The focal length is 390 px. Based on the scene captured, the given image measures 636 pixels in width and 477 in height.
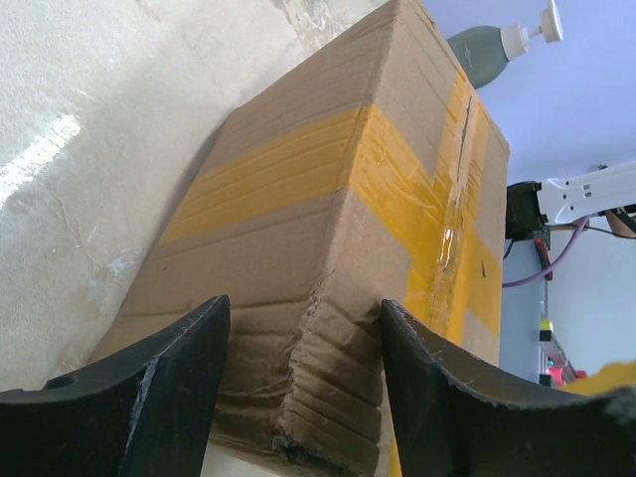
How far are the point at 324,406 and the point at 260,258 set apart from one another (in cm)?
6.4

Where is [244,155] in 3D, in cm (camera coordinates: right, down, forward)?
(-4.8, -5.1, 23.1)

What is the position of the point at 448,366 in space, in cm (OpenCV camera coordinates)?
(2.7, 2.7, 8.2)

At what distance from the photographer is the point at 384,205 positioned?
0.162m

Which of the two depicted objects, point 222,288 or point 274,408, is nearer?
point 274,408

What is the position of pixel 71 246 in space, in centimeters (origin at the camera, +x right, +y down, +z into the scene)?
(-15.1, 0.3, 22.8)

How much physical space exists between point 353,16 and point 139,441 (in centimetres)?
55.9

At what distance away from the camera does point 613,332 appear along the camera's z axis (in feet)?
3.348

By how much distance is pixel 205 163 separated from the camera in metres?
0.276

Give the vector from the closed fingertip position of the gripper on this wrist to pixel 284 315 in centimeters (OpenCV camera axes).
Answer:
(-0.5, 0.0, -1.9)

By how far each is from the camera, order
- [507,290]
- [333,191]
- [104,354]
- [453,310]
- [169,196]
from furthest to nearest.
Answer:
[507,290] → [169,196] → [104,354] → [453,310] → [333,191]

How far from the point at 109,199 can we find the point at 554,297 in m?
1.192

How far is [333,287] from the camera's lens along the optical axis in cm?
13.0

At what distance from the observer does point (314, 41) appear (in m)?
0.440

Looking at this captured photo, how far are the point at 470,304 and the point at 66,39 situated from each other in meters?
0.293

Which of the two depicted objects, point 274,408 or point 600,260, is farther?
point 600,260

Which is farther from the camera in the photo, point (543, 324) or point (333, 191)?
point (543, 324)

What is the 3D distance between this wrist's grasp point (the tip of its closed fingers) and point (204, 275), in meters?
0.060

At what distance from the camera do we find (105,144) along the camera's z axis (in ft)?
0.825

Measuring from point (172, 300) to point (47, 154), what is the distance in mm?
123

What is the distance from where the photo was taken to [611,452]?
0.035 metres

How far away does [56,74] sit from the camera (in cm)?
23.5

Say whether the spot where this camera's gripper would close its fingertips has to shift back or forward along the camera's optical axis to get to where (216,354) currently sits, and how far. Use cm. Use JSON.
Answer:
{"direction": "back", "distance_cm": 2.2}

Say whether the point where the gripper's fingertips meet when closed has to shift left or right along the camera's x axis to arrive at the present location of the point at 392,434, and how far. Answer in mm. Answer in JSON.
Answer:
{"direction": "right", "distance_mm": 33}

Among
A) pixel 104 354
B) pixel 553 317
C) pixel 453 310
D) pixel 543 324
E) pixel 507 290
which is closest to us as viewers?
pixel 453 310

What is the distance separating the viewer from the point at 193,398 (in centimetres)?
10.4

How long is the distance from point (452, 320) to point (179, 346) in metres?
0.137
